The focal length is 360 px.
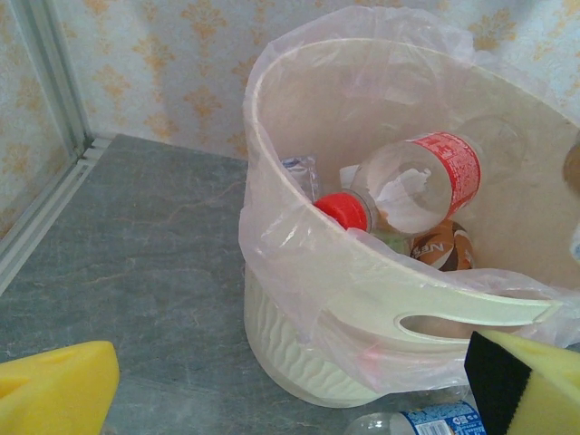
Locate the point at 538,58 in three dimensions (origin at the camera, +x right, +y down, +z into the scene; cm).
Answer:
(32.2, -20.3, 44.9)

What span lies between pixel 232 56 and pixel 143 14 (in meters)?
0.125

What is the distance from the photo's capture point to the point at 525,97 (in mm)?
301

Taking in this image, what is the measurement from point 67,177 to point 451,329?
1.909 ft

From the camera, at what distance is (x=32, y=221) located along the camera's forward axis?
490 mm

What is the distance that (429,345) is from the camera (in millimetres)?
213

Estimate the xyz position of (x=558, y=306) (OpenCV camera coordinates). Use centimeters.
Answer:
(13.1, 4.2, 16.9)

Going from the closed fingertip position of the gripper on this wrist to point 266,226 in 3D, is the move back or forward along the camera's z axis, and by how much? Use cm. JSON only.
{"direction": "forward", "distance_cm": 8.9}

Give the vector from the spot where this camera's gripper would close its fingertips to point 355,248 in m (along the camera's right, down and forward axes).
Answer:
(0.031, -0.021, 0.072)

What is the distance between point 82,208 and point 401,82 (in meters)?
0.451

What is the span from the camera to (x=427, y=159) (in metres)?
0.219

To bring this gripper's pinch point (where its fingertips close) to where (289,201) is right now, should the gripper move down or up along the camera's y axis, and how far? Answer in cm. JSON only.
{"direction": "up", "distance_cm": 4.3}

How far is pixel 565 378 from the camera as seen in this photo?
6.6cm

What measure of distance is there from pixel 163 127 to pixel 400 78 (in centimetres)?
40.5

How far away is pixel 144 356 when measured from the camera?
395 mm

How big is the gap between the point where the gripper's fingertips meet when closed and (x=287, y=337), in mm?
209

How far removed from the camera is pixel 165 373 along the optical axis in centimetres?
38.8

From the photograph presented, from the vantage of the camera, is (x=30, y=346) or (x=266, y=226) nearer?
(x=266, y=226)

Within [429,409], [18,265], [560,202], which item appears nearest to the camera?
[560,202]

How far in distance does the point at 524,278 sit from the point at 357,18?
0.825 ft

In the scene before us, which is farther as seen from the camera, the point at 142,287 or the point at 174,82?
the point at 174,82

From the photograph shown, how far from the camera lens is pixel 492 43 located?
44.3 centimetres

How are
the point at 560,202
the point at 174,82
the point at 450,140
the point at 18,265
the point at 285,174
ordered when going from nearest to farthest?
the point at 285,174
the point at 450,140
the point at 560,202
the point at 18,265
the point at 174,82

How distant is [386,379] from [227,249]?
33.6 cm

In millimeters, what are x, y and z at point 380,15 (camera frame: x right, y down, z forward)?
(84, -179, 312)

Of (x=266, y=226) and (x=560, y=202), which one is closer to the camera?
(x=266, y=226)

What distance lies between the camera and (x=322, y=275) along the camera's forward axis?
178mm
